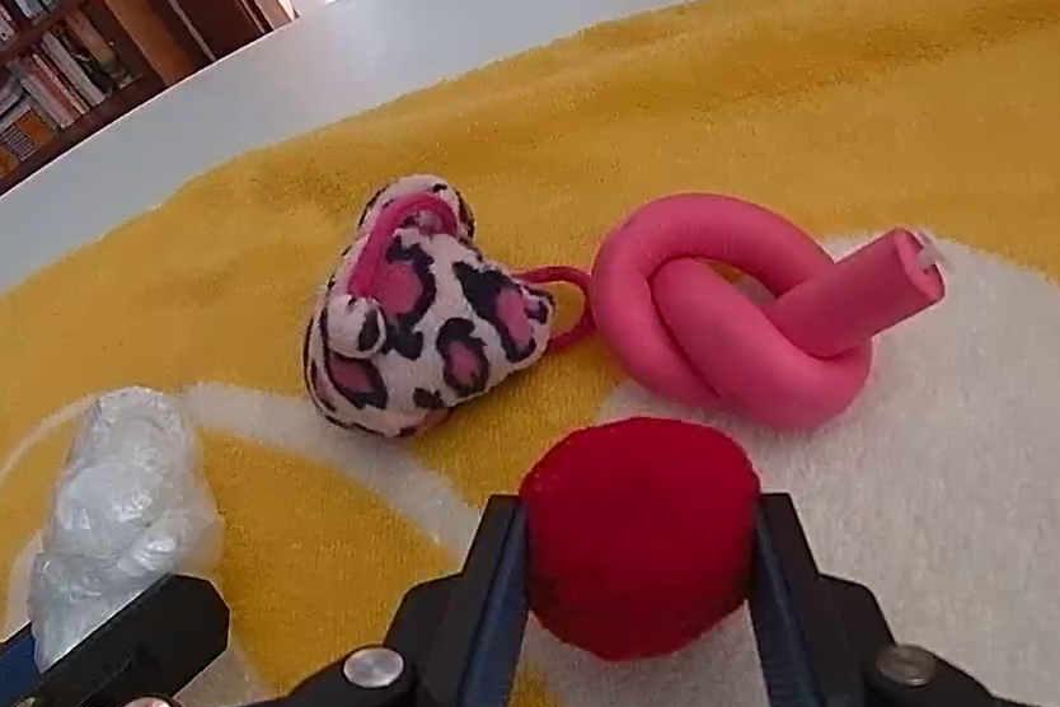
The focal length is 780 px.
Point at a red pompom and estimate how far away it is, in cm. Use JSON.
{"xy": [637, 533], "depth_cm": 11.1}
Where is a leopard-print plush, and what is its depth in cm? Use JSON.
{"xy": [430, 327], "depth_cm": 15.4}
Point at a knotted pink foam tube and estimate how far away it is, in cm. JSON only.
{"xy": [732, 317], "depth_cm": 14.5}
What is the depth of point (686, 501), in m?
0.114
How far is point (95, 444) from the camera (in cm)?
13.9
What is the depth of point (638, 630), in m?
0.109
